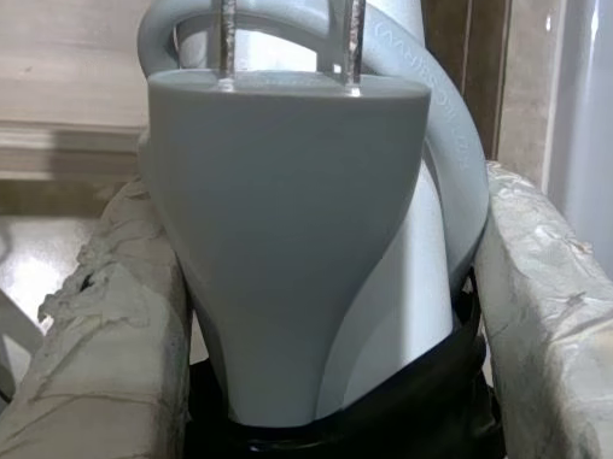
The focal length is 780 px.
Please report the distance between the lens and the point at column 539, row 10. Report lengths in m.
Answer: 0.590 m
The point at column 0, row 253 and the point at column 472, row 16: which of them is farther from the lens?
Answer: the point at column 0, row 253
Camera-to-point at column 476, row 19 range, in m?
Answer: 0.633 m
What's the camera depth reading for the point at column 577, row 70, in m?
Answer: 0.592 m
